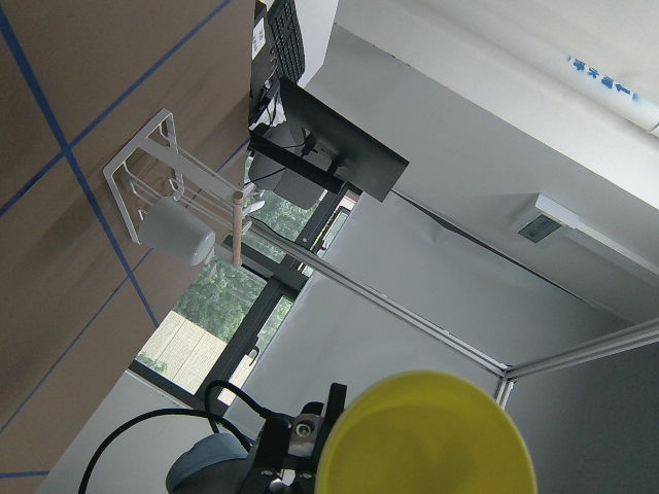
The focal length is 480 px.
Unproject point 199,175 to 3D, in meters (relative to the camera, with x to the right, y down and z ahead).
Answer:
(-0.177, -0.100, 0.647)

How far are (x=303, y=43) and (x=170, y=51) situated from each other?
0.868 metres

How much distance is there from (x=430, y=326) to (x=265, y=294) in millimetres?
1535

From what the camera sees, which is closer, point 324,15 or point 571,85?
point 324,15

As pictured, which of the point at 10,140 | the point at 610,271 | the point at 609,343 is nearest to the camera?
the point at 10,140

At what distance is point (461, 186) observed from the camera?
276.2cm

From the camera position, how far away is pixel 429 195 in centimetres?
297.3

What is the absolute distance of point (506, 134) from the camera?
2.300m

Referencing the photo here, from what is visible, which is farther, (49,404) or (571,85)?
(571,85)

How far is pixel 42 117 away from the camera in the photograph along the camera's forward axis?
0.480 metres

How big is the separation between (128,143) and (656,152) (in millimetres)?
2477

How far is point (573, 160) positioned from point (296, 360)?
1716mm

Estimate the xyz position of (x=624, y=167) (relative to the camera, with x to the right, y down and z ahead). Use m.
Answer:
(1.385, -0.388, 2.245)

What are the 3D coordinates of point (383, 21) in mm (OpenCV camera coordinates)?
(258, -1103, 2307)

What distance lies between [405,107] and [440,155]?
0.349m

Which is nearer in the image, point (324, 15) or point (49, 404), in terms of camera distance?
point (49, 404)

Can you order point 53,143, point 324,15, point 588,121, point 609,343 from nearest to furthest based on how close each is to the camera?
point 53,143 < point 609,343 < point 324,15 < point 588,121

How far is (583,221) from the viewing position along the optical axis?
2.502 m

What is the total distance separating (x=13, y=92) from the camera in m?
0.431

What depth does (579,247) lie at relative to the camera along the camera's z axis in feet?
8.805

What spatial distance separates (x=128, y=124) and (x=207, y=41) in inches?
7.00

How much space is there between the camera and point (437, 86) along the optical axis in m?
2.280

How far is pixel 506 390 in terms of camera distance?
1.347 m
